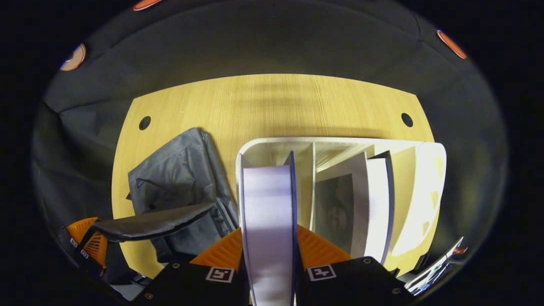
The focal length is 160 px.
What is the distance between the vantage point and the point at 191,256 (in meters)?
0.281

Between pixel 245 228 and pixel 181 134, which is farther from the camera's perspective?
pixel 181 134

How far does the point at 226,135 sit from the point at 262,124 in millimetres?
95

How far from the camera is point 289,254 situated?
0.096 m

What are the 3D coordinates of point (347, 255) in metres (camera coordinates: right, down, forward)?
(0.051, 0.074, 0.075)

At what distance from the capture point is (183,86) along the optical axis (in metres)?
0.447

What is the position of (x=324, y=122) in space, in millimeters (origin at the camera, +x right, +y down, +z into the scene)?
(133, -88, 383)

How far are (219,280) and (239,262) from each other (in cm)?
2.6

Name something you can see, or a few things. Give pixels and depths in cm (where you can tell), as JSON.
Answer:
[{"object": "book", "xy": [268, 238], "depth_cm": 10.1}, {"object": "white bookshelf", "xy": [424, 178]}]

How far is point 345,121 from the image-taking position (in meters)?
0.380

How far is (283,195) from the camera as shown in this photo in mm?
113

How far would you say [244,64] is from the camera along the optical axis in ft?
1.254

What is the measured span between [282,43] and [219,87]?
240mm

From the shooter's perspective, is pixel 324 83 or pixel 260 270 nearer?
pixel 260 270

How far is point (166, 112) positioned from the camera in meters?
0.427

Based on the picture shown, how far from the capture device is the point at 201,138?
0.356m

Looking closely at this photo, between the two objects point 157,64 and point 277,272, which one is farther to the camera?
point 157,64

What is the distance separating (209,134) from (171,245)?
355mm
